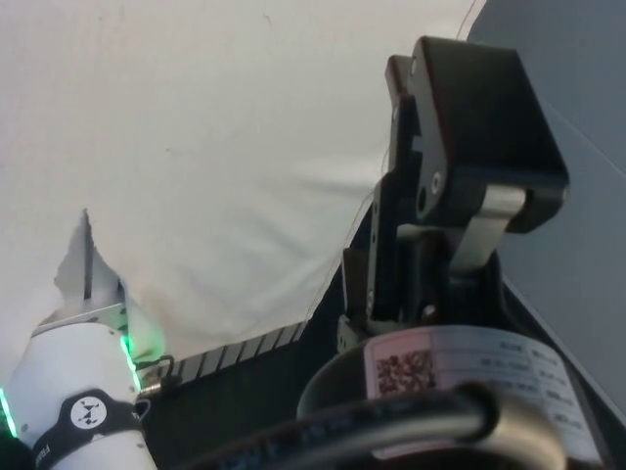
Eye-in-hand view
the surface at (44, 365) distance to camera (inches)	26.7
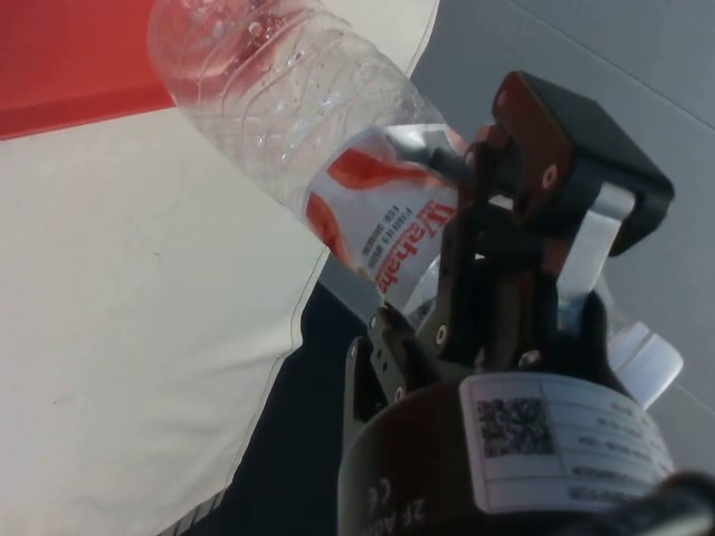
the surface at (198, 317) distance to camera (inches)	26.7
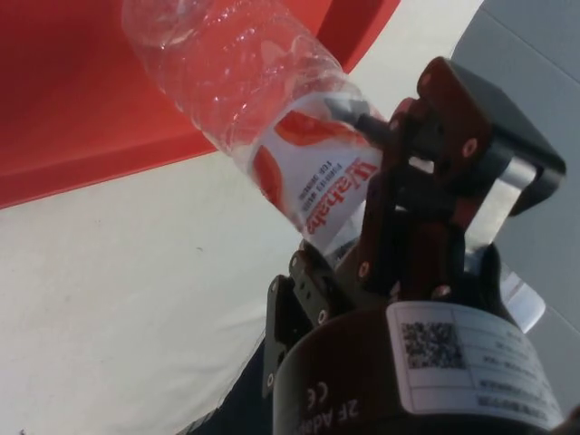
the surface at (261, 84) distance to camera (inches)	8.3
